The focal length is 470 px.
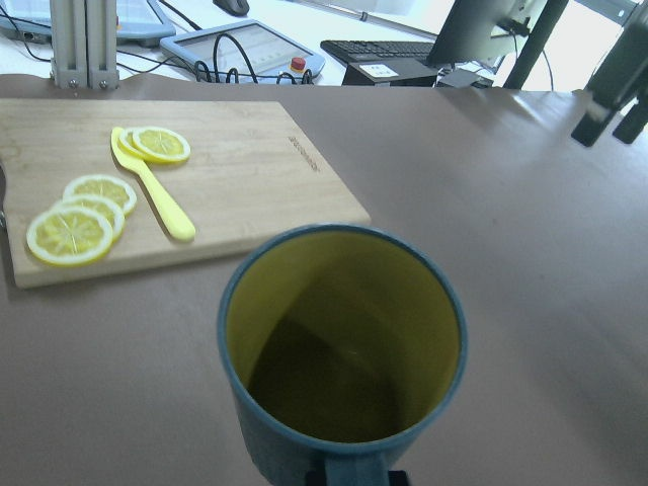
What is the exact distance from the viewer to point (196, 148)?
0.505m

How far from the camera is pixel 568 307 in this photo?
527 mm

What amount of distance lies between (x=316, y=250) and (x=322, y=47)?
1.117 metres

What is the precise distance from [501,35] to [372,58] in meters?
0.291

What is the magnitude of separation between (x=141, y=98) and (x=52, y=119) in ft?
0.399

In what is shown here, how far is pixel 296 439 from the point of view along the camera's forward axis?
10.9 centimetres

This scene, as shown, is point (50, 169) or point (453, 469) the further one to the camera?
point (50, 169)

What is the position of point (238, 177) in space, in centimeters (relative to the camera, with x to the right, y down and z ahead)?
(-9.0, -7.1, 49.0)

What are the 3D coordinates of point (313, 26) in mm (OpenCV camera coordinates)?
(-30, -588, 1263)

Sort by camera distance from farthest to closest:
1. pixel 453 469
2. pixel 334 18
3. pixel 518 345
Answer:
pixel 334 18, pixel 518 345, pixel 453 469

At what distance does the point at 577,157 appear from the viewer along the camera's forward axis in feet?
2.864

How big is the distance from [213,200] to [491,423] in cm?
31.4

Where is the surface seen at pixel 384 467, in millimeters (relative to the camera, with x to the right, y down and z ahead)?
(15, 54, 114)

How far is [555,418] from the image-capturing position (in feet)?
1.326

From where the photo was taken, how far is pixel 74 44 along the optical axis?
51.0 cm

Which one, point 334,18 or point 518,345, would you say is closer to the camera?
point 518,345

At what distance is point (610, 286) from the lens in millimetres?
586

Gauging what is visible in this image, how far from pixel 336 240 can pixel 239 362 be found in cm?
5.2

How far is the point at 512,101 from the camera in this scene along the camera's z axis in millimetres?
1000

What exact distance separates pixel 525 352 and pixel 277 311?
36.3cm

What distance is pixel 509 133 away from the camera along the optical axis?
85.6 centimetres

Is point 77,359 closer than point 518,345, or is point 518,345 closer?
point 77,359

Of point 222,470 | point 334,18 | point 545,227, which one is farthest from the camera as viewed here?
point 334,18
